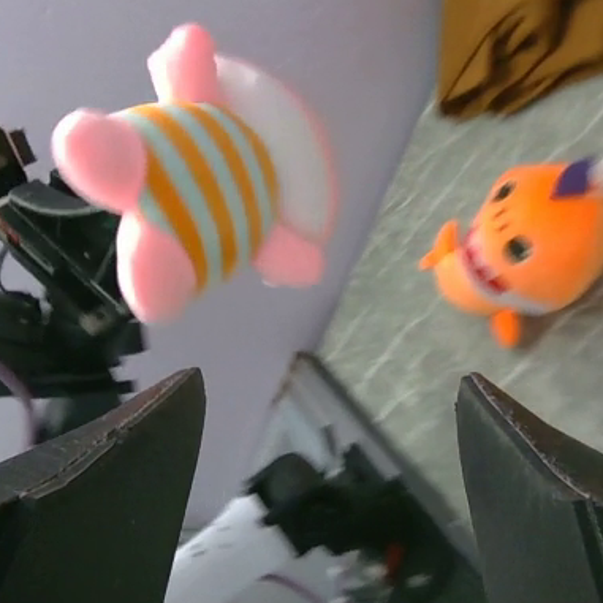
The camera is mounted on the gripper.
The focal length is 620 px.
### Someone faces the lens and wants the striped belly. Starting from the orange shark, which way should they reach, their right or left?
Right.

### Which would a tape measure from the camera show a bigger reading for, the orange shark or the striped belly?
The orange shark.

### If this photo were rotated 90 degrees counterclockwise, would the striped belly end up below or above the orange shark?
Below.

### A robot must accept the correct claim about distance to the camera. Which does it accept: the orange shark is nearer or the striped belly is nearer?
The striped belly is nearer.

